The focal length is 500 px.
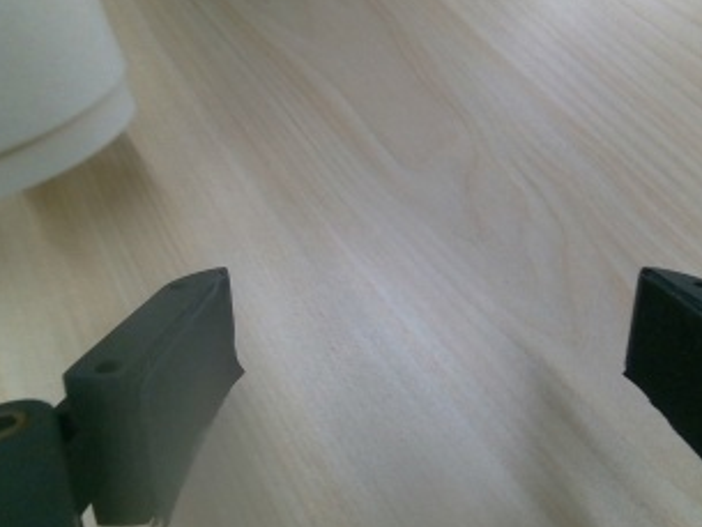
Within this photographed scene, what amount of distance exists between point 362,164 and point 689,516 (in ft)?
0.416

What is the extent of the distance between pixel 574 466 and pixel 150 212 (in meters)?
0.136

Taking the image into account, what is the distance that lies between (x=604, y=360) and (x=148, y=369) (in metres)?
0.111

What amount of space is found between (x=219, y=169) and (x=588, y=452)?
5.19 inches

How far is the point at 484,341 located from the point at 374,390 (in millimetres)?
32

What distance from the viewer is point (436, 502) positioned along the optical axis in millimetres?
114

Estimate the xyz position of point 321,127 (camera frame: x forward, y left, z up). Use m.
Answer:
(0.167, 0.010, 0.045)

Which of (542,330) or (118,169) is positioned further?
(118,169)

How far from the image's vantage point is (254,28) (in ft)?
0.627

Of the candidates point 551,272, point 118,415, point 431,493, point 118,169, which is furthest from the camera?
point 118,169

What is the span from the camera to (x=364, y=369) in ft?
0.426

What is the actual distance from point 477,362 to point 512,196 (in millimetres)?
54

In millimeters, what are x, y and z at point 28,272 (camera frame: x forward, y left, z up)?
(147, 91, -3)

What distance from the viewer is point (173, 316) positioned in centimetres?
7.8

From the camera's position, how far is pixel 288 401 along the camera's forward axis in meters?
0.127

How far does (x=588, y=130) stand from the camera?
16.2 centimetres

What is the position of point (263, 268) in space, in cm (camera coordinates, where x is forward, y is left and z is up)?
(14.5, 2.5, -0.1)

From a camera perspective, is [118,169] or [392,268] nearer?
[392,268]

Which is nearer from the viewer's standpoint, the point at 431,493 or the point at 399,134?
the point at 431,493

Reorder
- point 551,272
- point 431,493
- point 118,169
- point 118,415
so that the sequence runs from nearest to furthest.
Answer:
point 118,415 < point 431,493 < point 551,272 < point 118,169

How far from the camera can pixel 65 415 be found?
0.064m

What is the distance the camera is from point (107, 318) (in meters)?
0.140

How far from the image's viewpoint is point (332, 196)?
0.154m
